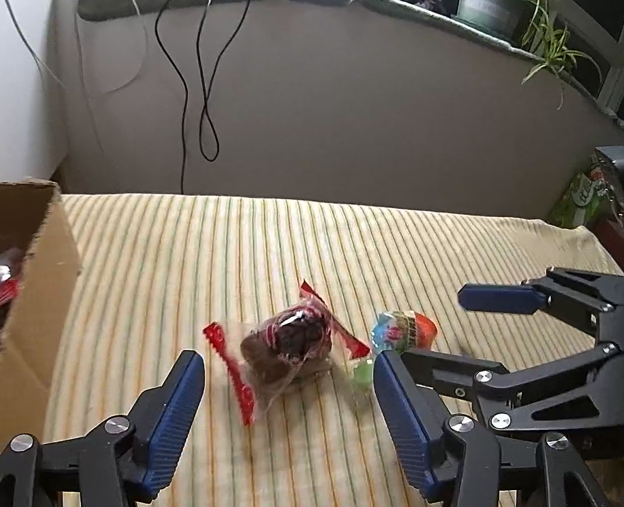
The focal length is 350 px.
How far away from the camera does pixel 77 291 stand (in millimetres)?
180

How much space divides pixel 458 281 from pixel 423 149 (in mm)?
440

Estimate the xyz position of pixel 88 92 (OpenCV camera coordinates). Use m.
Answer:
(-0.362, -0.272, 0.440)

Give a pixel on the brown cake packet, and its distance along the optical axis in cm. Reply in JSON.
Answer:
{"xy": [288, 349], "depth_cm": 15.4}

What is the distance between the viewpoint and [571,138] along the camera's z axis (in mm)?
650

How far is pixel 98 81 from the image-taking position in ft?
1.42

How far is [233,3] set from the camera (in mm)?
398

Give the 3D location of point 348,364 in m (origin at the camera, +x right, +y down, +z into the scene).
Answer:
(0.021, 0.062, 0.187)

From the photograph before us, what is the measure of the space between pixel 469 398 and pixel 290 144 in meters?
0.53

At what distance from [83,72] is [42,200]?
42.1 cm

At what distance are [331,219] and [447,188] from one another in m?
0.52

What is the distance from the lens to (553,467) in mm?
53

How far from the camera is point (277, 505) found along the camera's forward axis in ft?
0.41

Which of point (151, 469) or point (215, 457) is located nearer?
point (151, 469)

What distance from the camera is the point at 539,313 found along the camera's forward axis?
0.832ft

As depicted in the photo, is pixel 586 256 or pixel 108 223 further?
pixel 586 256

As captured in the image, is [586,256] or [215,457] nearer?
[215,457]

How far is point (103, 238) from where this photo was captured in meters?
0.21
